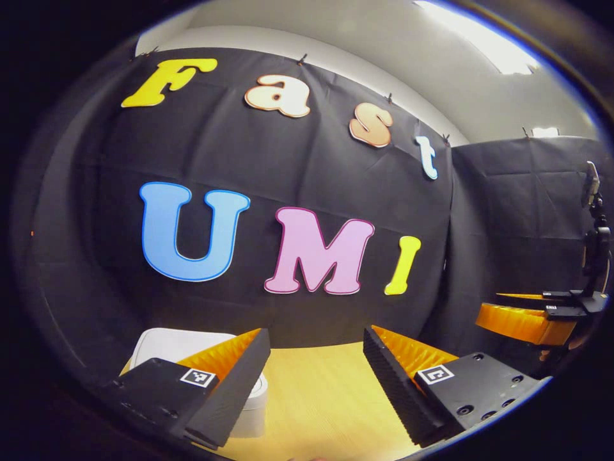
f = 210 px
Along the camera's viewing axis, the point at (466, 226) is 82.1 cm out.
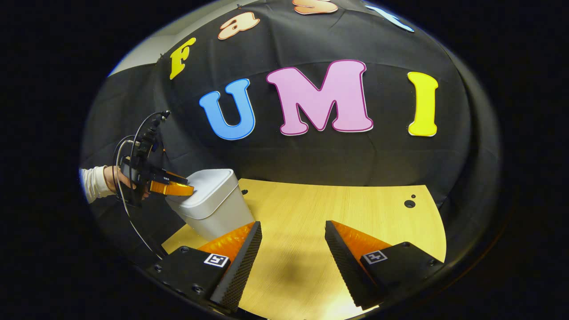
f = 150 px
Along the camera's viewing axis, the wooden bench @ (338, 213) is 54.2 cm out.
